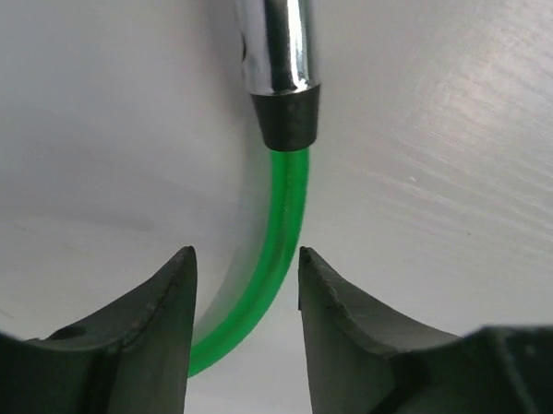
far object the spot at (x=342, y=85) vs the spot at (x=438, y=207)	spot at (x=438, y=207)
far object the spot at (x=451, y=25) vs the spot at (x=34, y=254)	spot at (x=34, y=254)
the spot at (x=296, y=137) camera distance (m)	0.122
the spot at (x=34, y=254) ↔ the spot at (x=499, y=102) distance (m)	0.192
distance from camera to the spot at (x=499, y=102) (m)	0.137
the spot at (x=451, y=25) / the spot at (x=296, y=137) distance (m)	0.057
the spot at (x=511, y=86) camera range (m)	0.134
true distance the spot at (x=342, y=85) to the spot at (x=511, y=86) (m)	0.055
